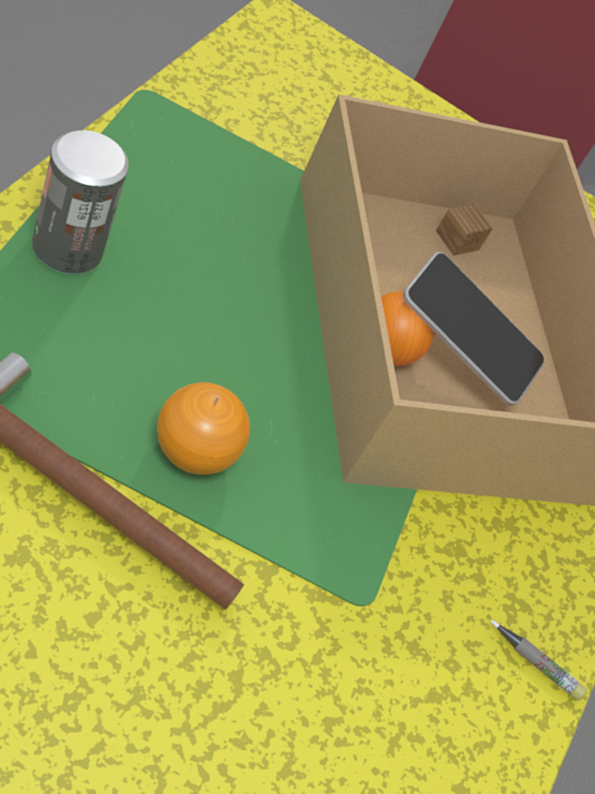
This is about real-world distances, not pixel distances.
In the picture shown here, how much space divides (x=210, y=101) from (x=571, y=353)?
478mm

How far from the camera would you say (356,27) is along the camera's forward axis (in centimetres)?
287.3

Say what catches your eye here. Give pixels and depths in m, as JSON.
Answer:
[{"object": "phone", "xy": [474, 328], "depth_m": 1.122}, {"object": "marker", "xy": [543, 663], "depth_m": 0.999}]

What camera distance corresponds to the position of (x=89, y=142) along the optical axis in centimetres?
102.8

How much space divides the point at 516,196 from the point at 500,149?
0.253ft

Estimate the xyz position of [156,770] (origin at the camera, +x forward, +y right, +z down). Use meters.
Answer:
(0.853, -0.101, 0.267)

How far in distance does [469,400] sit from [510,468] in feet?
0.379

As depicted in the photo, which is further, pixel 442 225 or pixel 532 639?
pixel 442 225

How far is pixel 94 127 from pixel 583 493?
24.07 inches

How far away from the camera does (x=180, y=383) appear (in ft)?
3.484

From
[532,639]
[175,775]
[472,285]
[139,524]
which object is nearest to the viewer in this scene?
[175,775]

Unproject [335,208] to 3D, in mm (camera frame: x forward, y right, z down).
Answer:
(1155, 37, -182)

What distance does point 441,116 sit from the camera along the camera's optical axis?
1.219 metres

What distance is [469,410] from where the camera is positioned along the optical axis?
98.8 centimetres

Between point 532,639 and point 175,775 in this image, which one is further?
point 532,639

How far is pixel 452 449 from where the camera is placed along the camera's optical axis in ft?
3.375

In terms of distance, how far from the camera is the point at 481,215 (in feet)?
4.182

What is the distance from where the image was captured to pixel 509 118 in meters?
2.739
